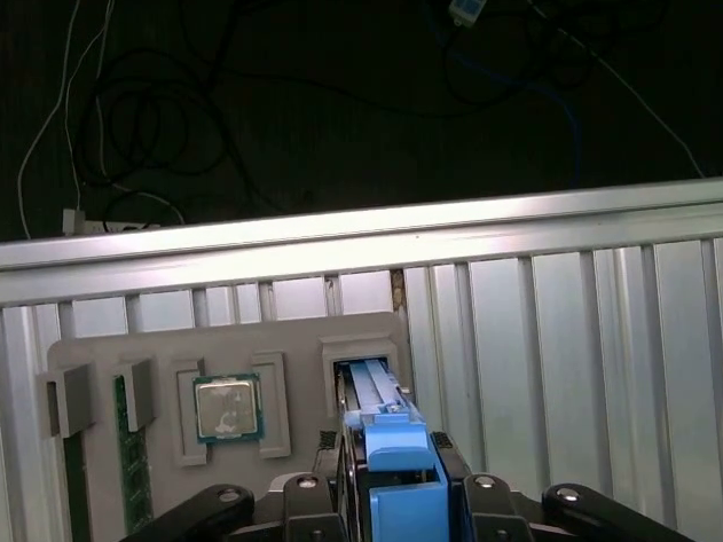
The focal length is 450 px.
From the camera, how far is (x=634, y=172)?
113.6 centimetres

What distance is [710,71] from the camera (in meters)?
1.15

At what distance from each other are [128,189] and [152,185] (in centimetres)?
5.9

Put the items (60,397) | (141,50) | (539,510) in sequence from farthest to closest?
(141,50) > (60,397) > (539,510)

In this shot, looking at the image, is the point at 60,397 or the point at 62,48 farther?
the point at 62,48

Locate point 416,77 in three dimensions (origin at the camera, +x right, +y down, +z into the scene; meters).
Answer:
(0.135, -0.473, 1.108)

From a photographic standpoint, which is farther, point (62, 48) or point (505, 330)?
point (62, 48)

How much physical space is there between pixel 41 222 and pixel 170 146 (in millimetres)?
362

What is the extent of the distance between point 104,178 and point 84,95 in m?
0.21

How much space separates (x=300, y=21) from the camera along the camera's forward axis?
109.4 centimetres

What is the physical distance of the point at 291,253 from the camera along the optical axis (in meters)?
0.27

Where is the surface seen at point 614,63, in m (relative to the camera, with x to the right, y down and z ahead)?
(0.637, -0.522, 1.132)

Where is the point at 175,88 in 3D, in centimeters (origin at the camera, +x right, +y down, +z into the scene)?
(-44.8, -44.0, 109.2)

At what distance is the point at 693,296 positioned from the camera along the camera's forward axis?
0.930 ft

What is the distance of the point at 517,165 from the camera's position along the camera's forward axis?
1.12 m

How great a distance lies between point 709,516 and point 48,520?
0.41 m

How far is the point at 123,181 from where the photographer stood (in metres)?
1.09

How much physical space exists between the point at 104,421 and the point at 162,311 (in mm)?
70

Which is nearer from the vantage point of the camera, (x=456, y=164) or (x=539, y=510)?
(x=539, y=510)

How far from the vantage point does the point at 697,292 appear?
0.28m

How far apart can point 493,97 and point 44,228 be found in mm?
1140

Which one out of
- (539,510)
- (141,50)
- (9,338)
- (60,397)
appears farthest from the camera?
(141,50)

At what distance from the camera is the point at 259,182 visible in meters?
1.09
